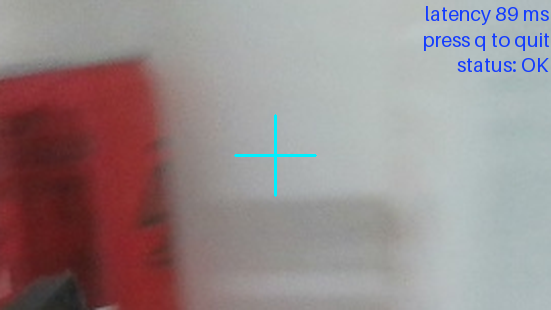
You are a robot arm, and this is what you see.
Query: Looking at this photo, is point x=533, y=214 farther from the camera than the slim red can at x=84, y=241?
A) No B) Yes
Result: B)
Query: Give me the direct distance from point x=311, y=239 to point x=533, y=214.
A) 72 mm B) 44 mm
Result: A)
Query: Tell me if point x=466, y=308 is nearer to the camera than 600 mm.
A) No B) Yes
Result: B)
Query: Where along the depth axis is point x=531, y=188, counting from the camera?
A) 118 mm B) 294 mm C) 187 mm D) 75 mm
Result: B)
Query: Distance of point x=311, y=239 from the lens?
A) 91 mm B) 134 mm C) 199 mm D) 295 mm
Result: D)
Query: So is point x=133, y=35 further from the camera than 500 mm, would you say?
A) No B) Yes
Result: A)
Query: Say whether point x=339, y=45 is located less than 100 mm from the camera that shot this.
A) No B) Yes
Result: A)
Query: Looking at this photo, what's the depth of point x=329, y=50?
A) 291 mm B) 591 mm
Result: A)
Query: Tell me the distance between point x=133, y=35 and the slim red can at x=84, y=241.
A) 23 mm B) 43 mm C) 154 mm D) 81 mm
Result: D)
